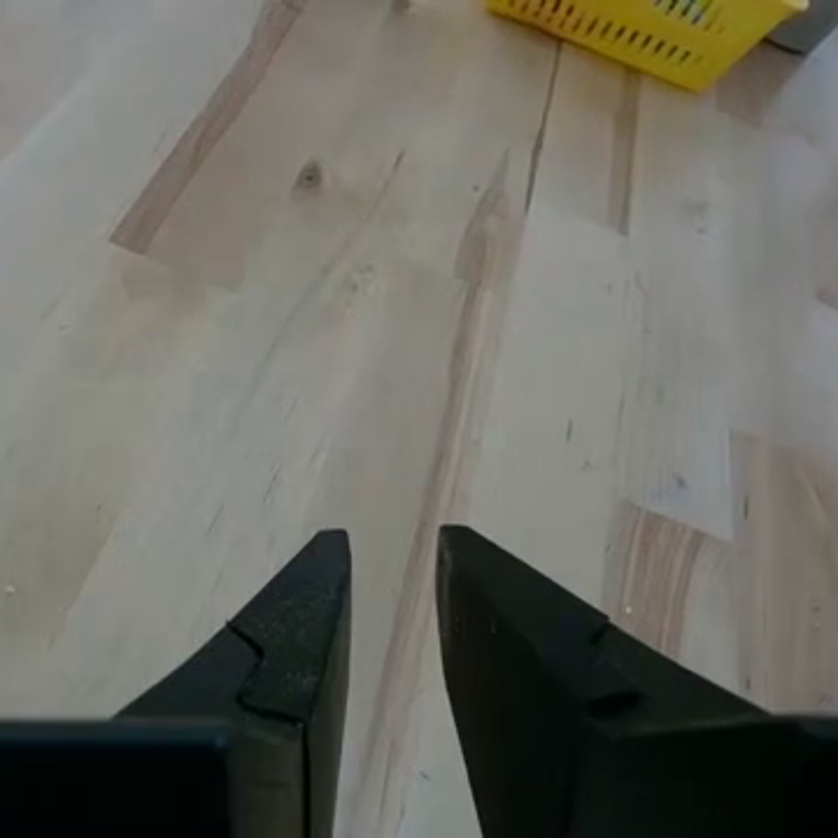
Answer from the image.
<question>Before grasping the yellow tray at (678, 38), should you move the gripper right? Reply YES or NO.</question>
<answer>YES.</answer>
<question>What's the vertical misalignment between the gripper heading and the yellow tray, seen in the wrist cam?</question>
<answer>Up 11.0 centimeters.</answer>
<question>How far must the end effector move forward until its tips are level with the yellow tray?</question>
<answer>31.9 centimeters.</answer>
